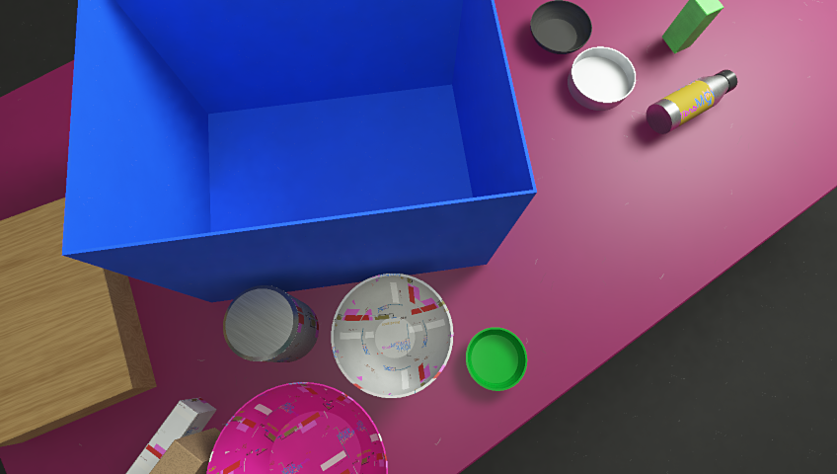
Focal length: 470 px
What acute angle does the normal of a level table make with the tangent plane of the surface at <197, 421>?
Approximately 1 deg
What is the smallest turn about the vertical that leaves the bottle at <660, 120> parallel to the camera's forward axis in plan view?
Approximately 58 deg
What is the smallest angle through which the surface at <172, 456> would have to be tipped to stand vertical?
Approximately 90 deg
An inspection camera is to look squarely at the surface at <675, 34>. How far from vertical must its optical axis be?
Approximately 90 deg
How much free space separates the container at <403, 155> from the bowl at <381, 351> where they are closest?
Approximately 0.8 cm
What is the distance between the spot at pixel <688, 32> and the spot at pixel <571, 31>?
Approximately 15.1 cm
